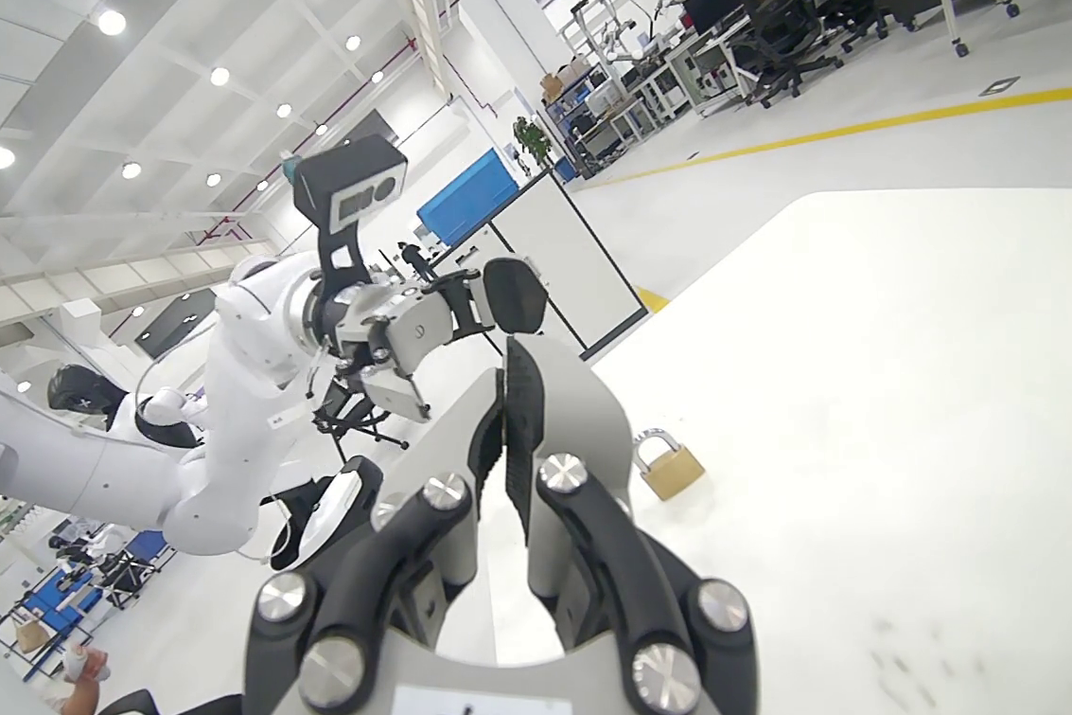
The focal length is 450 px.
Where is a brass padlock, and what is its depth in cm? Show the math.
Pixel: (671, 471)
Opposite edges: (642, 432), (684, 488)
Size in the image = sqrt((684 - 642)^2 + (488 - 432)^2) = 70 px
Actual size: about 6.1 cm
Depth = focal length * actual size / size in the image = 450 * 6.1 / 70 = 39.2 cm
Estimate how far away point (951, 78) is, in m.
2.176
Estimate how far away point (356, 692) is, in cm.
6.5
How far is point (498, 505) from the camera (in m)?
0.577
